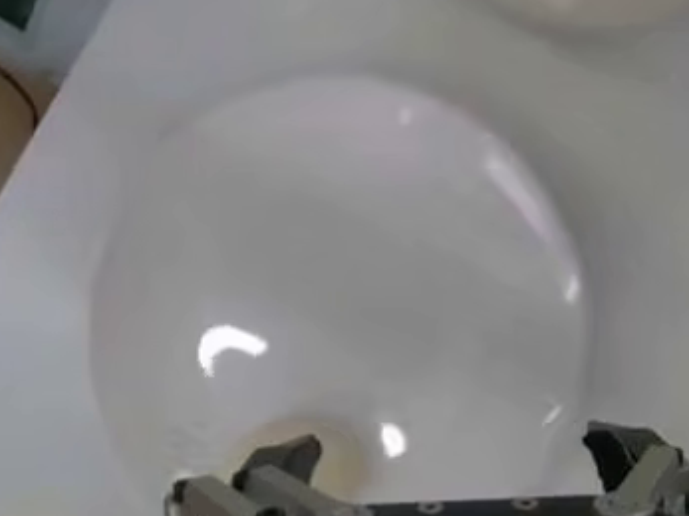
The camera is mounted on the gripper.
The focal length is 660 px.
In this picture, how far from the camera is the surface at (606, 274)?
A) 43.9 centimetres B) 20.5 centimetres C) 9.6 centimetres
A)

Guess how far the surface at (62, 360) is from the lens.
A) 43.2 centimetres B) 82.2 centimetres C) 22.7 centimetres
A)

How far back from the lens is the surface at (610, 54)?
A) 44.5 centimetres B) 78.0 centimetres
A)

